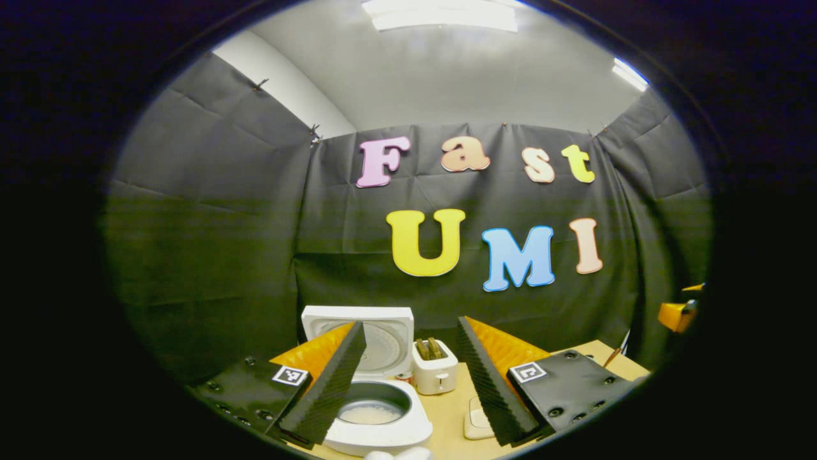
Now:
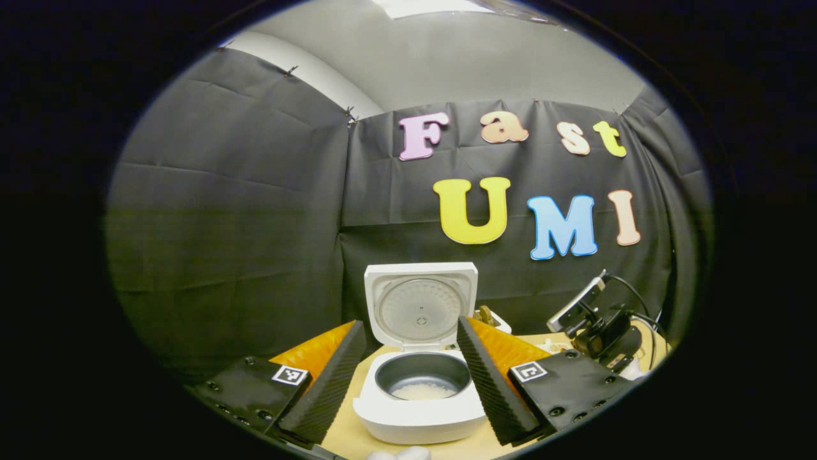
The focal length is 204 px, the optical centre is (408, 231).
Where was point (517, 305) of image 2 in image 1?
hidden
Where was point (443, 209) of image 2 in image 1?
[395, 241]
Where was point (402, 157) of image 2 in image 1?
[359, 184]
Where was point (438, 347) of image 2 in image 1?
[382, 377]
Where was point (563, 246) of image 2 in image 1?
[518, 277]
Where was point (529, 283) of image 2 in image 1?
[482, 313]
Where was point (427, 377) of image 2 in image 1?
[374, 401]
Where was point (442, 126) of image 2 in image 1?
[402, 152]
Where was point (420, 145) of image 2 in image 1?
[378, 172]
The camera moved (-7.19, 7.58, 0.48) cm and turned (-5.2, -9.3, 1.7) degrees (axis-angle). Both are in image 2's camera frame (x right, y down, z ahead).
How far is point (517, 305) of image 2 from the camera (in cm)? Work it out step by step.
Same point in image 1: hidden, so can't triangulate
Estimated depth: about 79.4 cm
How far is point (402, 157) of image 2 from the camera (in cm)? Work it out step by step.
Same point in image 1: (359, 184)
Lens distortion: too large to triangulate
Estimated depth: about 106.0 cm
